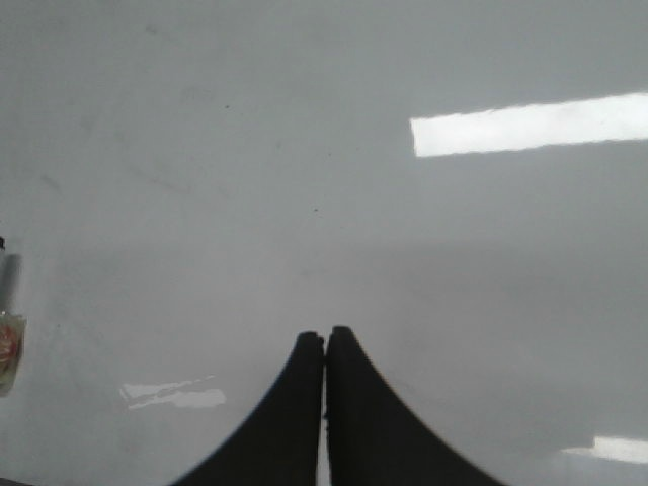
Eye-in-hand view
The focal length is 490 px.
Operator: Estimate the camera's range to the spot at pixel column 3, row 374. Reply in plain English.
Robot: The depth of the spot at pixel column 3, row 374 is 31.2 cm.
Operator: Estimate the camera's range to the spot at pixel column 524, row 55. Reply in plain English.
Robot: The depth of the spot at pixel column 524, row 55 is 25.9 cm.
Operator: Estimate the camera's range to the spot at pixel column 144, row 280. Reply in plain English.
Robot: The depth of the spot at pixel column 144, row 280 is 30.3 cm.
